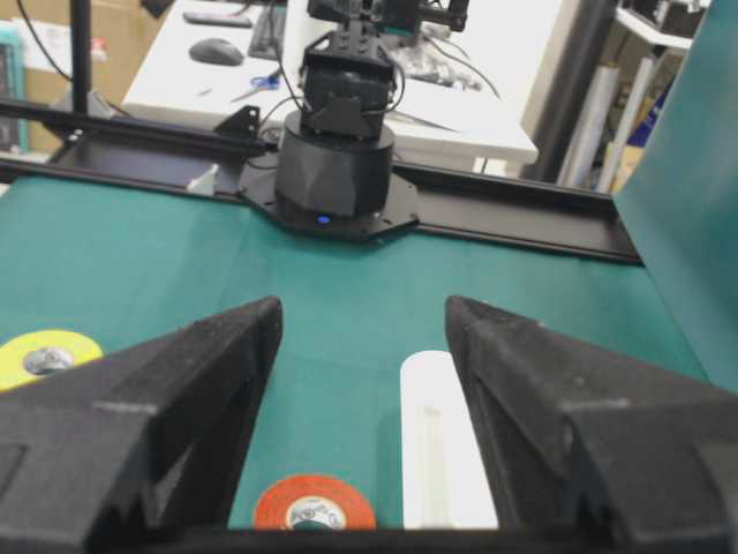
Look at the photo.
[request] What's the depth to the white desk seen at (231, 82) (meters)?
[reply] 1.446
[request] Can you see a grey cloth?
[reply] No.
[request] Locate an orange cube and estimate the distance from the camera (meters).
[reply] Orange cube not found.
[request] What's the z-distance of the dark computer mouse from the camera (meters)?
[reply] 1.526
